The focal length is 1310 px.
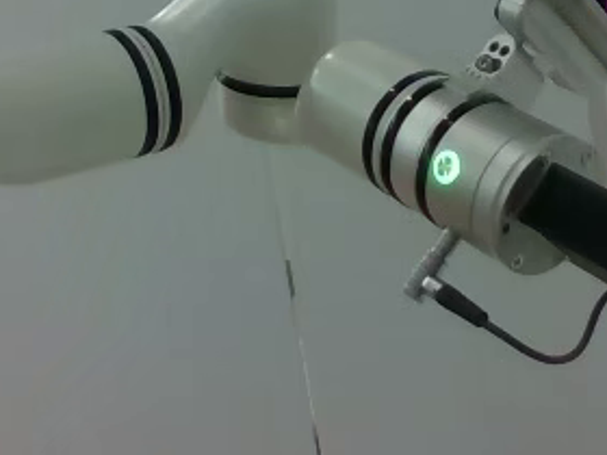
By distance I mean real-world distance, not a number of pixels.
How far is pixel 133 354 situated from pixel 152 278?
0.294ft

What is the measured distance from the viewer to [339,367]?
1.489 meters

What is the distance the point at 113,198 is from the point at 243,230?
152 millimetres

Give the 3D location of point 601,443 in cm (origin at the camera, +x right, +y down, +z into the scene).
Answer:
(33.0, 23.8, 146.8)

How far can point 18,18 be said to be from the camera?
57.83 inches

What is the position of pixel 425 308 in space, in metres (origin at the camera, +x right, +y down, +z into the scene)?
(0.137, 0.091, 1.473)

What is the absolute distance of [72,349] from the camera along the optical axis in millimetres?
1506

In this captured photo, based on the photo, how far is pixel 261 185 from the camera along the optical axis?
147.3 cm

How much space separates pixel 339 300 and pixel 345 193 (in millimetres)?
120

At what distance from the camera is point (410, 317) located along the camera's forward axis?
1.475m

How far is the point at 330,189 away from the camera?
57.80 inches

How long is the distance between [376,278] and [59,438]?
404mm

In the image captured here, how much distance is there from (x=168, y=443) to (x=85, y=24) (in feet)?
1.584

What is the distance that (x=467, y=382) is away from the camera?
4.847 ft

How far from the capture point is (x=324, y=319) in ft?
4.870

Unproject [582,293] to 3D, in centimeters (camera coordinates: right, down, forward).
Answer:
(30.9, 7.3, 145.8)

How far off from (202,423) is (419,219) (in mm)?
339

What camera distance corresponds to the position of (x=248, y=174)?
58.00 inches
